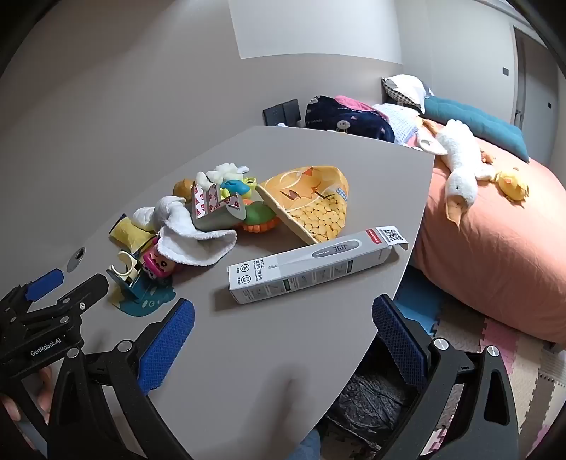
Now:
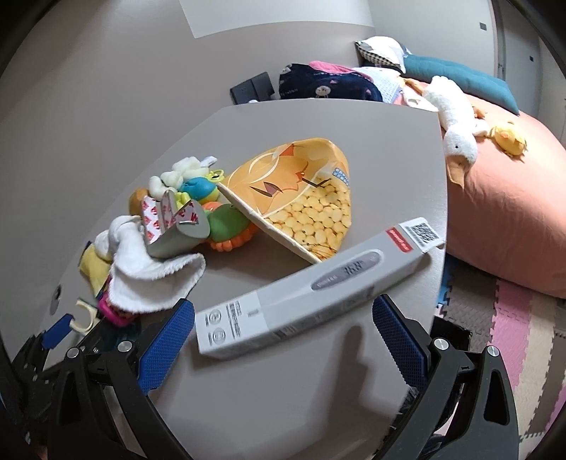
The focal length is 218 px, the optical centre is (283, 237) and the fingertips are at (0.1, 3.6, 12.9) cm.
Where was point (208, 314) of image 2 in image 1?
[239, 266]
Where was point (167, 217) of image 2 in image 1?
[212, 202]
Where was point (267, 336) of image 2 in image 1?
[279, 286]
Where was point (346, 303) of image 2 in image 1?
[334, 270]
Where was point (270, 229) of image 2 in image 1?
[290, 219]
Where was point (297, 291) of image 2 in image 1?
[303, 256]
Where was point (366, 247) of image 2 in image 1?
[350, 238]
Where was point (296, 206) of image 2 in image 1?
[309, 208]
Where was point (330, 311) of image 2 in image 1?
[323, 275]
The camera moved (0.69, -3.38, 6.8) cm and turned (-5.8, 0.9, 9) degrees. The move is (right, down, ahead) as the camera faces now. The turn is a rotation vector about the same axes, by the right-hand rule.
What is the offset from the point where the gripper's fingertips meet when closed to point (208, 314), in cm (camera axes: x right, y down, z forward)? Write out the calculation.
In image 1: (239, 266)
Lens distortion: too large to triangulate
Depth ≈ 11.8 cm
Right of the camera ≈ -4.5 cm
Down from the camera ≈ 4.5 cm
From the fingertips = (right, down, depth) − fingertips = (-4.5, 4.5, 11.8) − (0.1, 3.6, 12.9) = (-4.6, 0.9, -1.1) cm
Would closing now pinch that exact spot? maybe
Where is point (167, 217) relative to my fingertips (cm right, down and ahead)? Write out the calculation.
In image 1: (212, 202)
Lens distortion: too large to triangulate
Depth ≈ 16.7 cm
Right of the camera ≈ -9.9 cm
Down from the camera ≈ -1.8 cm
From the fingertips = (right, down, depth) − fingertips = (-9.9, -1.8, 16.7) − (0.1, 3.6, 12.9) = (-10.0, -5.4, 3.8) cm
Would closing now pinch that exact spot? no
